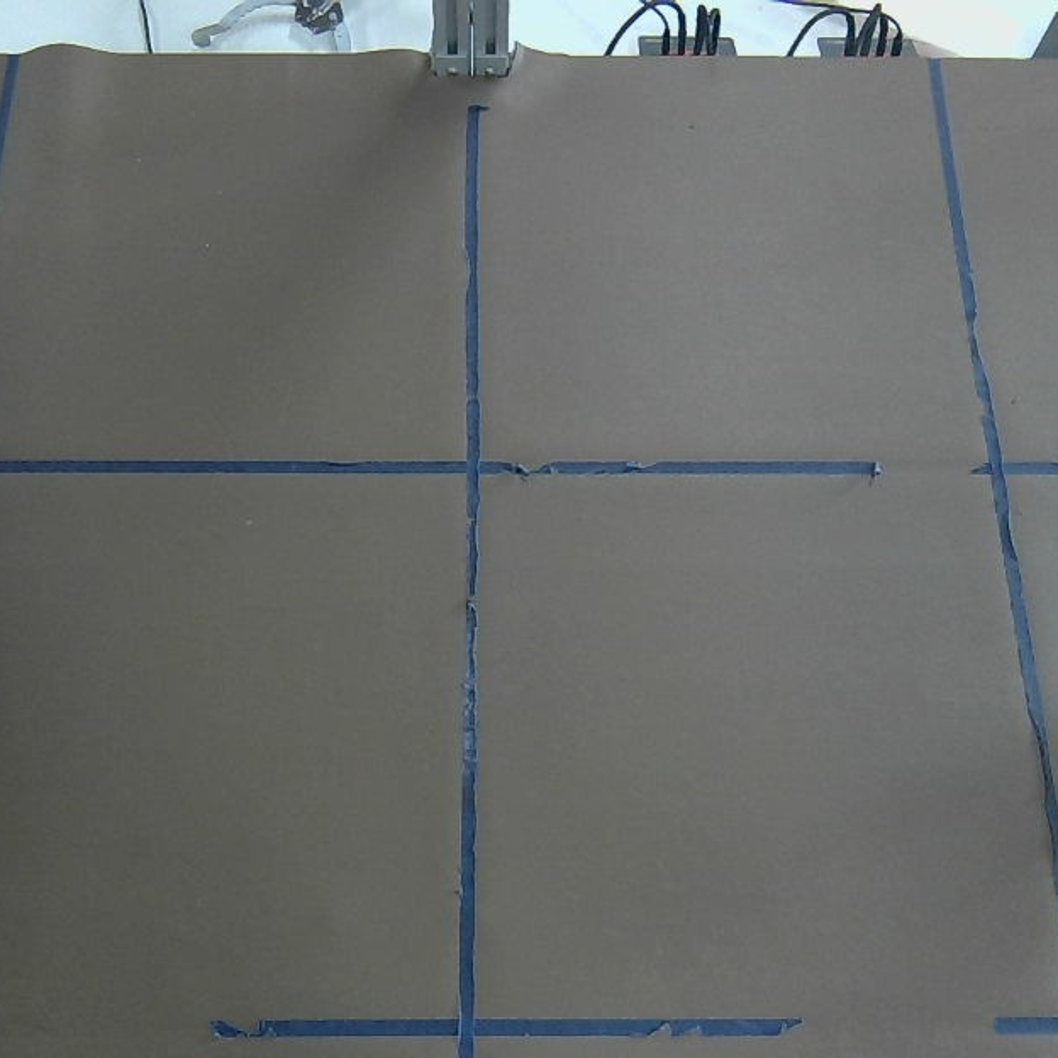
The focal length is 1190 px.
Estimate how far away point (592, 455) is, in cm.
90.1
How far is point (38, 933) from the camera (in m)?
0.773
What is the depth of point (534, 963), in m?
0.769
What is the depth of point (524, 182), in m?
0.990
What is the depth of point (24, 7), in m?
1.196
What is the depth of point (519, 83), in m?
1.024
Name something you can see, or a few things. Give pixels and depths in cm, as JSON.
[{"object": "aluminium frame post", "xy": [470, 36], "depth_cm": 98.6}]
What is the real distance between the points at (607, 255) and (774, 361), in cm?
16.4
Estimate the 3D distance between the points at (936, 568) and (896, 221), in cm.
31.3
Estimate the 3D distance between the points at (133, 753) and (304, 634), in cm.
14.3
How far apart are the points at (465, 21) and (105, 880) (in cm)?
72.3
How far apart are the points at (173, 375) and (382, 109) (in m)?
0.306
